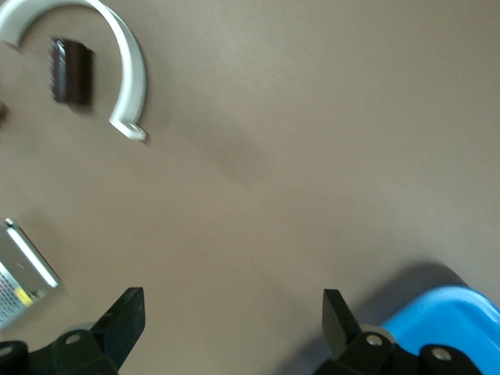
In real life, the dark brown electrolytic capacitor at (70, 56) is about 6 centimeters long.
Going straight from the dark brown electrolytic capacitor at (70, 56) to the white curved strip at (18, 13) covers 8 centimeters.
